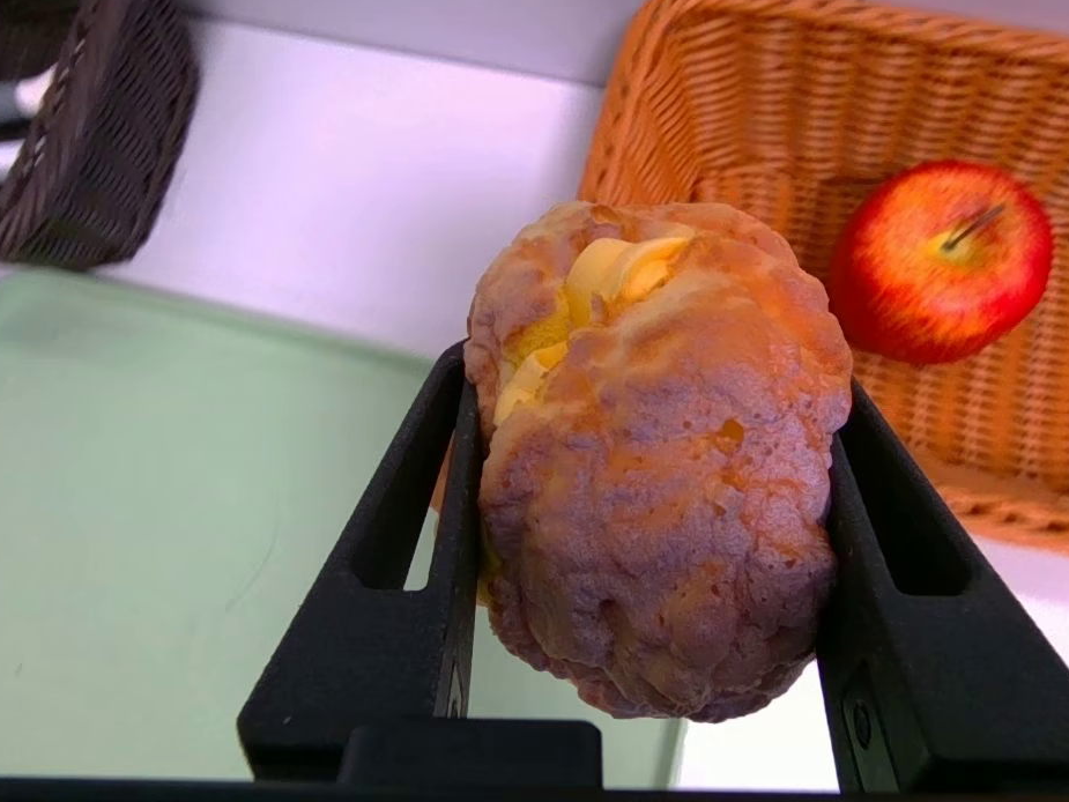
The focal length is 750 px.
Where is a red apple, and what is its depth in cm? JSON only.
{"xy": [941, 262], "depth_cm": 27.7}
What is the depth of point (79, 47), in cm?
29.7
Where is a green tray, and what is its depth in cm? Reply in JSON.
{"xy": [149, 436], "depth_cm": 36.2}
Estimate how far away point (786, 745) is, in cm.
31.2
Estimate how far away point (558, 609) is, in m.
0.101
